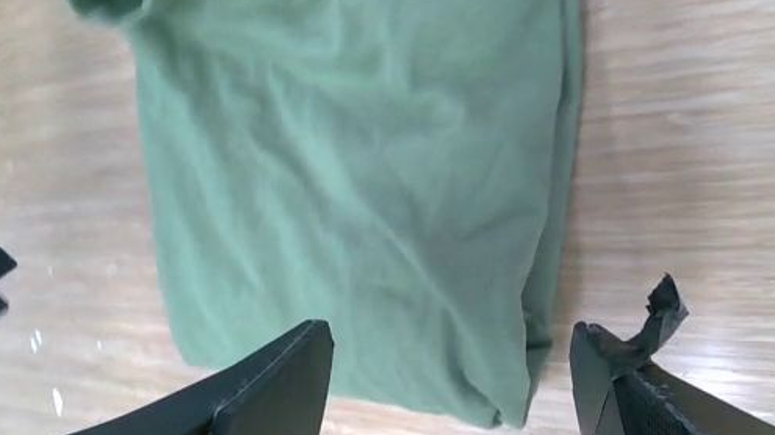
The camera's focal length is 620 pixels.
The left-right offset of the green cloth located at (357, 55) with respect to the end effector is 0.03 m to the left.
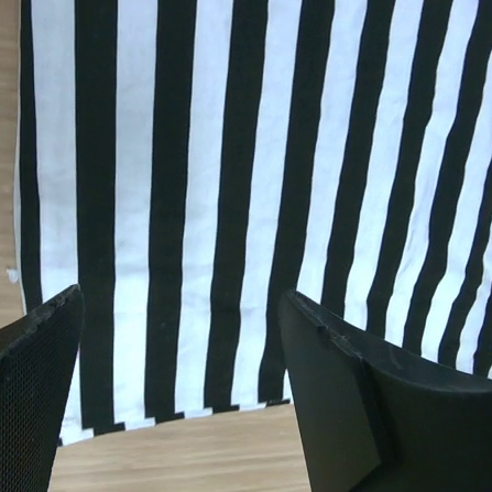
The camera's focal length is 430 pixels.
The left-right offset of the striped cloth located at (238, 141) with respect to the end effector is 0.03 m to the right.
